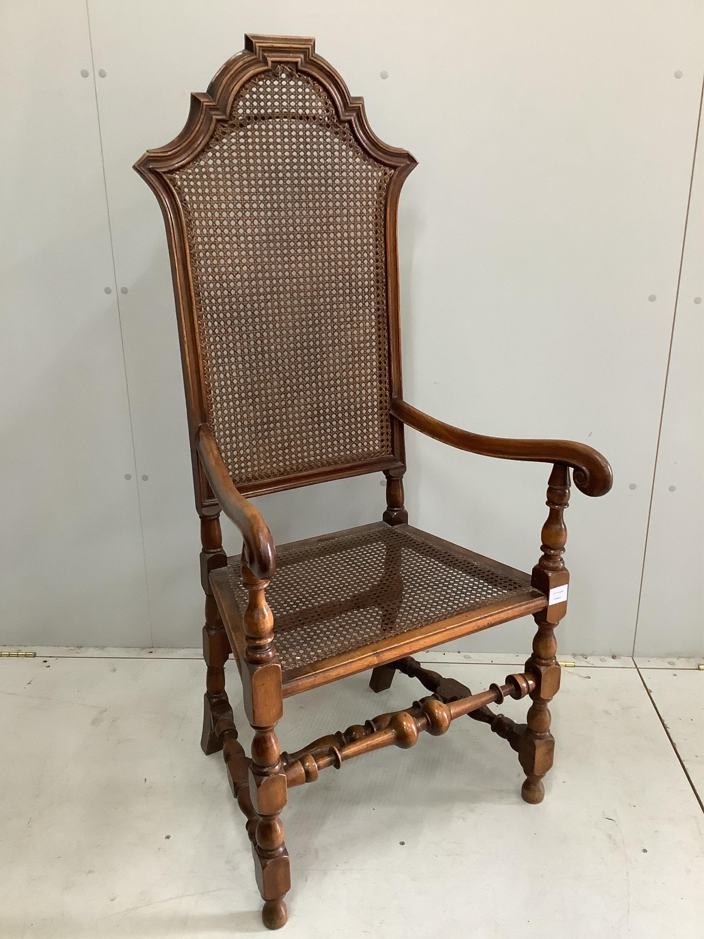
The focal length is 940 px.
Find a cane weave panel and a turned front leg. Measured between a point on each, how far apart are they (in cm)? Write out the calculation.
Cane weave panel: at (290, 283), depth ≈ 155.3 cm
Turned front leg: at (265, 752), depth ≈ 128.9 cm
Offset in the image plane ≈ 69.8 cm
Depth offset = 155.3 - 128.9 = 26.4 cm
Straight-line distance = √(offset in the image plane² + depth offset²) = √(69.8² + 26.4²) = 74.6 cm
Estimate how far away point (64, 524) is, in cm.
193.3
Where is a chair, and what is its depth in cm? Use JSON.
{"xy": [313, 423], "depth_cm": 162.0}
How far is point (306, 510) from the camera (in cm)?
190.5
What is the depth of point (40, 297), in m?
1.775
